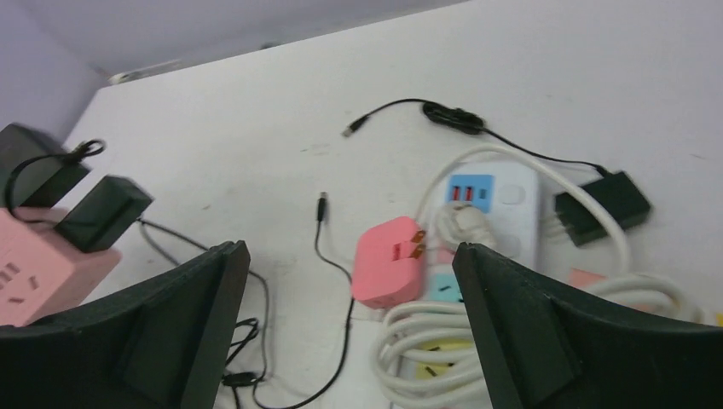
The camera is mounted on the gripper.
larger camera distance point (494, 173) or point (621, 281) ... point (494, 173)
point (353, 173) camera depth ... 38.6 centimeters
camera-to-point (477, 334) distance ... 12.7 centimeters
lens-to-point (262, 364) distance ... 32.0 centimeters
closer: point (615, 290) or point (425, 294) ... point (615, 290)
point (494, 173) to point (477, 334) dist ... 18.8 centimeters
